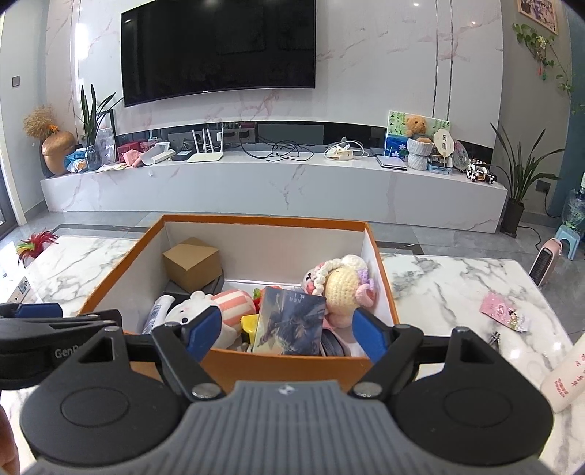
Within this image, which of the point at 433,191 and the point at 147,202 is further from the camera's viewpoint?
the point at 147,202

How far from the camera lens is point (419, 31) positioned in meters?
1.038

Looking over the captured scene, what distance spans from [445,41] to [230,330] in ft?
5.765

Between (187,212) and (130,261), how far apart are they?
1349 millimetres

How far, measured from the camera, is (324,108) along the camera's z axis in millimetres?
1386

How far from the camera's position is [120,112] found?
1.477 m

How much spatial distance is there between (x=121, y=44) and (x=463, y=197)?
2.256m

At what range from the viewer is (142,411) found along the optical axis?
0.044 meters

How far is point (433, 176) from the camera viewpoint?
126.6 cm

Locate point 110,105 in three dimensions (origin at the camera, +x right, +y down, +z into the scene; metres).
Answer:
(-1.240, -0.983, 1.427)

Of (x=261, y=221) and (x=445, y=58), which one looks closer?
(x=261, y=221)

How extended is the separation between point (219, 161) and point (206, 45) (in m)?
0.685

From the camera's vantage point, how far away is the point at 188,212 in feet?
5.083

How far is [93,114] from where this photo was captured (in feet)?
4.431

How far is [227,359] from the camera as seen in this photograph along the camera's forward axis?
0.609 ft

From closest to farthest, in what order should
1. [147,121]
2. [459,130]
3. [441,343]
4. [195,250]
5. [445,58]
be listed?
1. [441,343]
2. [195,250]
3. [445,58]
4. [459,130]
5. [147,121]

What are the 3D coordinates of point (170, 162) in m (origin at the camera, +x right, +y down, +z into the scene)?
(-0.682, -0.488, 1.434)

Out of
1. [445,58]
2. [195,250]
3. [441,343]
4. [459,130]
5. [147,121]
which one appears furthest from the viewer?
[147,121]

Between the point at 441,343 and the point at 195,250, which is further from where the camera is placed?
the point at 195,250

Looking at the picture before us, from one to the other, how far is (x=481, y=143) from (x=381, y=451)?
1.885 meters

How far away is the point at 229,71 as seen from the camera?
1.231 meters

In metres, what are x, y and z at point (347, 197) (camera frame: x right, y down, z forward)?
(0.311, -0.259, 1.398)

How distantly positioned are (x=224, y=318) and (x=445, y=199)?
1433mm
